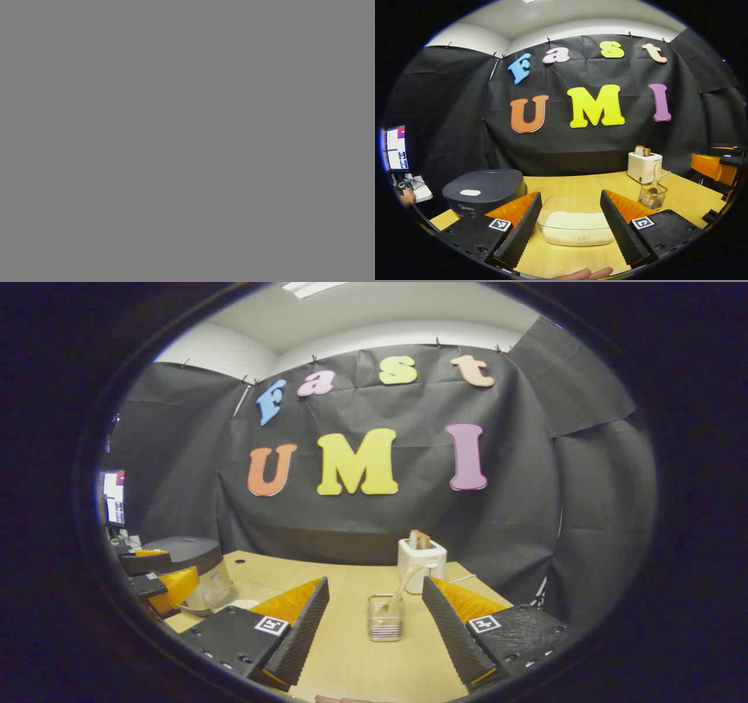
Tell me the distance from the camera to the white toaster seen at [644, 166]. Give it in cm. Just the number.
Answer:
46.2
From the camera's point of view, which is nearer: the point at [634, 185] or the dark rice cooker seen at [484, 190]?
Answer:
dark rice cooker seen at [484, 190]
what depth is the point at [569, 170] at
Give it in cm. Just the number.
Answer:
80.0
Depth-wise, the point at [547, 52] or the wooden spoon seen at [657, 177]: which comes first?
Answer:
wooden spoon seen at [657, 177]
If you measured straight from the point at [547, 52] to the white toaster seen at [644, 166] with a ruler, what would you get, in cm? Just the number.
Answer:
118.9
